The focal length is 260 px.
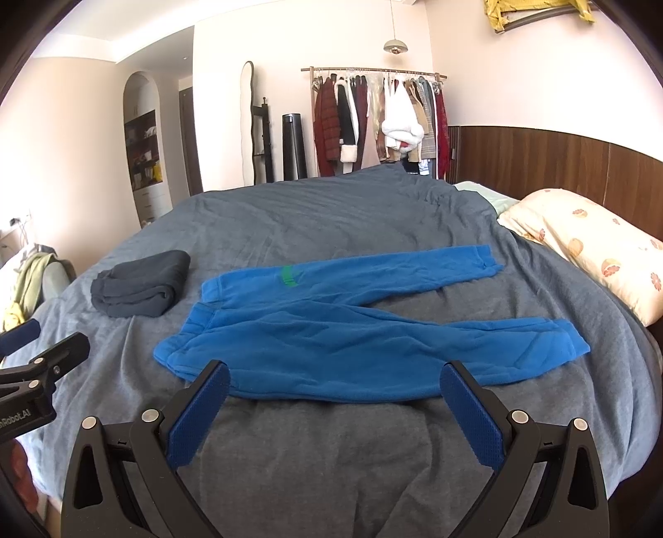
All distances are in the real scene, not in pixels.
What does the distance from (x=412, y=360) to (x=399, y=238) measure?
456 mm

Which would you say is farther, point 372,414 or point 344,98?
point 344,98

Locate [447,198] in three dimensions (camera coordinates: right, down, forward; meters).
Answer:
(0.439, -0.336, 0.894)

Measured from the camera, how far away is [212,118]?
5.403 feet

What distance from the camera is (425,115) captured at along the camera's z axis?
4.375 feet

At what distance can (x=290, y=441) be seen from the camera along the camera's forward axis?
8.59 inches

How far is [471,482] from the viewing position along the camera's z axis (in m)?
0.157

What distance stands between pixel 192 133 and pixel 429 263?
12.292 feet

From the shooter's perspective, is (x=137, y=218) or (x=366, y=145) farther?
(x=137, y=218)

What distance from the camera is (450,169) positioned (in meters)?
1.622

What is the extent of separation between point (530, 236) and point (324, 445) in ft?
2.487

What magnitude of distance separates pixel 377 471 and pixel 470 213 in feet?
2.678

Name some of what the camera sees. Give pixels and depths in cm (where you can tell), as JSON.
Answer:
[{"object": "folded dark grey garment", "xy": [141, 286], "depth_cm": 42.5}, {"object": "floral pillow", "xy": [593, 248]}]

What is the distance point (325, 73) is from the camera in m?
1.359

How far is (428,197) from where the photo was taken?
999 millimetres

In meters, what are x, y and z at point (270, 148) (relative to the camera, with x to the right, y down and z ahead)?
(-0.516, -1.094, 1.808)

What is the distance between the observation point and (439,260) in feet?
1.759

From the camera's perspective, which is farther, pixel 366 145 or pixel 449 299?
pixel 366 145
